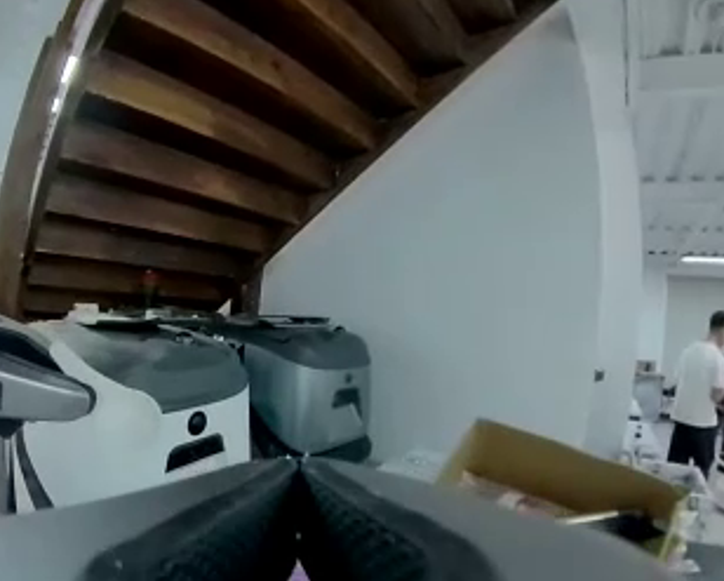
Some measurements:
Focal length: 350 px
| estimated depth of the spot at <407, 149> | 5.1 feet |
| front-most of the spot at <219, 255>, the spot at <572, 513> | The spot at <572, 513> |
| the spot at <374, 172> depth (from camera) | 5.4 feet |
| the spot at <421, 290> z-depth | 4.9 feet |
